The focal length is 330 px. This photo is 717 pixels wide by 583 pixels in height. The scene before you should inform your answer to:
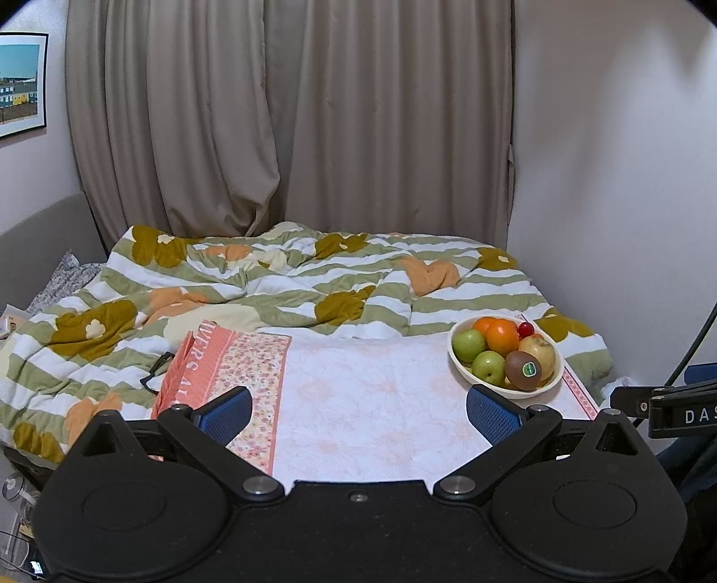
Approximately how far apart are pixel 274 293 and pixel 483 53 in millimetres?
1393

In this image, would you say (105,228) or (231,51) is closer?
(231,51)

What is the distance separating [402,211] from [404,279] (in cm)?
65.2

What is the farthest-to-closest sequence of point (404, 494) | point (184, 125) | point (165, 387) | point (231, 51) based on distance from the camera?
point (184, 125)
point (231, 51)
point (165, 387)
point (404, 494)

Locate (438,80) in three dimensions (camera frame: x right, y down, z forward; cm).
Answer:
(34.5, -102.0, 118.2)

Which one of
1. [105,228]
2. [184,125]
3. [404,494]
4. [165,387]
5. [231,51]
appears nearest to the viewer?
[404,494]

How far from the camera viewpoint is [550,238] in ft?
3.804

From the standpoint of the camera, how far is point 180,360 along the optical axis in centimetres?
48.2

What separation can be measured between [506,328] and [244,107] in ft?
4.224

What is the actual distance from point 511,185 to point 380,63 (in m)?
0.814

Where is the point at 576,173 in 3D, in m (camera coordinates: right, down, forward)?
(0.771, -0.495, 0.933)

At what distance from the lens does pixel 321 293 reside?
3.443 ft

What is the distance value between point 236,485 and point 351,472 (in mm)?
333

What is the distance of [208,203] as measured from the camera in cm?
132.9

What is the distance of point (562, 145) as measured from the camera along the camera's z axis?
38.13 inches

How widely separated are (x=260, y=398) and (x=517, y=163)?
1.455m

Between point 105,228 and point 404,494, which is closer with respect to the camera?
point 404,494

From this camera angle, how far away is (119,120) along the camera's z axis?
3.466 ft

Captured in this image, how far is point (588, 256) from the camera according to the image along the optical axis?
0.948 metres

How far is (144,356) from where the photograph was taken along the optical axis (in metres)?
0.764

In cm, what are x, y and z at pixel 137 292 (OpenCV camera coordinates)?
(-75.3, -7.1, 95.9)

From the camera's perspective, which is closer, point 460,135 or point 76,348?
point 76,348

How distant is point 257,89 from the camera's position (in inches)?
42.92
